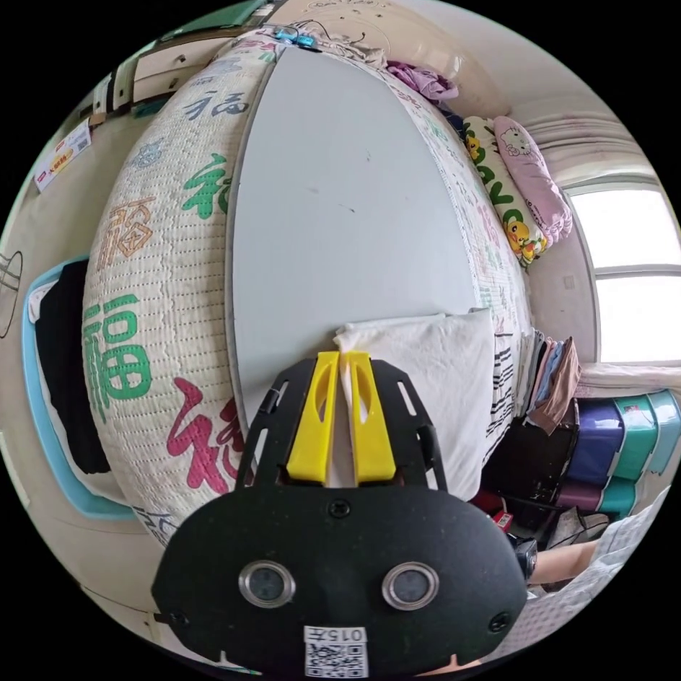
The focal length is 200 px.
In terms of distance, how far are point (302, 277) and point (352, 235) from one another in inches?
2.97

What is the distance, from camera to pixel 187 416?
0.117m

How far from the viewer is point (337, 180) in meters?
0.187

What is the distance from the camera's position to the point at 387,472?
2.27 inches

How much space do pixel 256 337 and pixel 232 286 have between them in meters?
0.041

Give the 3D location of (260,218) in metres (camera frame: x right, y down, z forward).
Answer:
(-0.067, -0.102, 0.145)

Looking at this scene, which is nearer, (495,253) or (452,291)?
(452,291)

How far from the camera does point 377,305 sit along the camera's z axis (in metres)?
0.199

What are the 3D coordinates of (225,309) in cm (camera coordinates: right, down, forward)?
(-8.7, -2.4, 13.9)

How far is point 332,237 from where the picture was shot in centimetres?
17.8

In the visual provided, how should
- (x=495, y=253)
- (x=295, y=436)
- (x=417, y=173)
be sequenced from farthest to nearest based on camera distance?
(x=495, y=253)
(x=417, y=173)
(x=295, y=436)

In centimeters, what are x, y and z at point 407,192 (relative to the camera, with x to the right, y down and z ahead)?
(9.9, -22.5, 25.0)

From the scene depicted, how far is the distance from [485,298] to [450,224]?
197 millimetres

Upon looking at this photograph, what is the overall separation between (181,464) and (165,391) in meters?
0.058

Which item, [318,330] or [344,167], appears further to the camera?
[344,167]

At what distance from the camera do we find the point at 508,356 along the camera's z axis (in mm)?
475

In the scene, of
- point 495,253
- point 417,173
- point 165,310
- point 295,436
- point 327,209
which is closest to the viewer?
point 295,436

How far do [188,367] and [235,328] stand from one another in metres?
0.047

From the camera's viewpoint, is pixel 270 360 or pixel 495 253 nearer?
pixel 270 360

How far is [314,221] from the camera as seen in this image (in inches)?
6.68

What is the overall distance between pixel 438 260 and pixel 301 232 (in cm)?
21.7

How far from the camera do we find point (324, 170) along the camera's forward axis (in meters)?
0.180

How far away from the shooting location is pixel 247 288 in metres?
0.137
